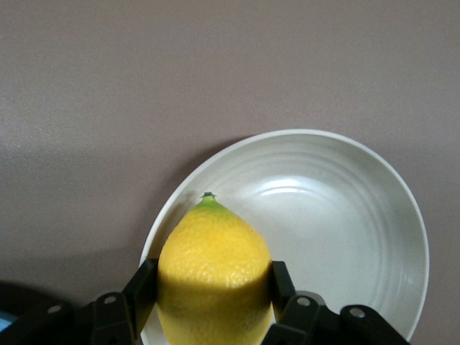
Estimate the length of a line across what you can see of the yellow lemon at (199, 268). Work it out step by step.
Physical span ≈ 5.7 cm
Endpoints: (157, 268), (269, 268)
Span in pixels = 269 - 157 = 112 px
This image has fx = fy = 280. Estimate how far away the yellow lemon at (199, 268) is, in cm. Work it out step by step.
Depth = focal length * physical span / span in pixels = 280 * 5.7 / 112 = 14.2 cm
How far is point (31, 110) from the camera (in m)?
0.160
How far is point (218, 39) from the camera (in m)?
0.177
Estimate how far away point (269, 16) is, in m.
0.183
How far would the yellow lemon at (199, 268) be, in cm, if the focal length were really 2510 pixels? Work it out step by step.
Depth = focal length * physical span / span in pixels = 2510 * 5.7 / 112 = 127.7 cm
